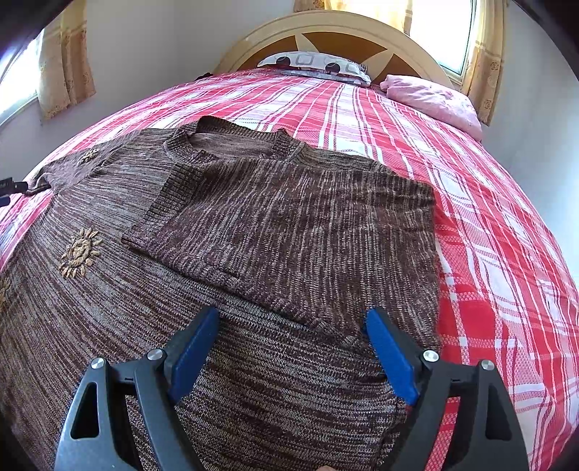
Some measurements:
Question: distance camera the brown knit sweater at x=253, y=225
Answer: 15.1 centimetres.

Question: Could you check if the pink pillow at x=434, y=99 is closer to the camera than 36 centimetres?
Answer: No.

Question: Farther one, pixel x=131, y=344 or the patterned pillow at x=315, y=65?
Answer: The patterned pillow at x=315, y=65.

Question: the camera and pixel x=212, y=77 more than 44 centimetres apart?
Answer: Yes.

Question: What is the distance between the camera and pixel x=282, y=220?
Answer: 15.6 centimetres.

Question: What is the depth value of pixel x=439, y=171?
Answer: 27.9 centimetres.

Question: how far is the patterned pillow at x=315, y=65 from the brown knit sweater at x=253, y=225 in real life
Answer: 124.0 centimetres.

